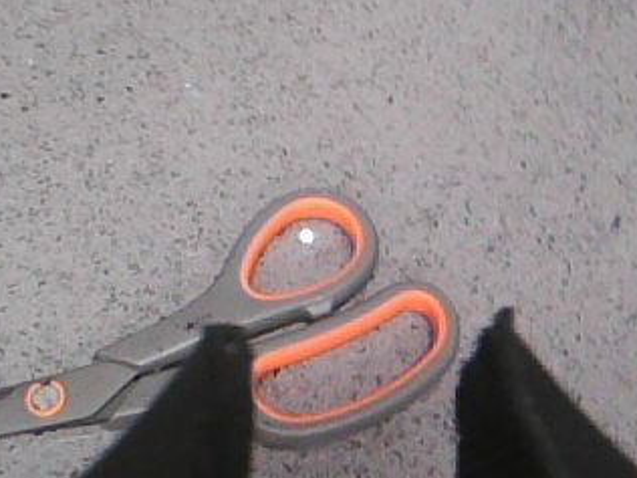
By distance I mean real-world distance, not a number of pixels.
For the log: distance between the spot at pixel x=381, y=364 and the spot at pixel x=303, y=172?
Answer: 2.8 inches
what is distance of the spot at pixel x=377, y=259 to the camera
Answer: 12.5 inches
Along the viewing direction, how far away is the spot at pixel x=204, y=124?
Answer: 13.6 inches
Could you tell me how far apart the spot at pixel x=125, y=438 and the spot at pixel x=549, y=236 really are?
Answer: 10.4 inches
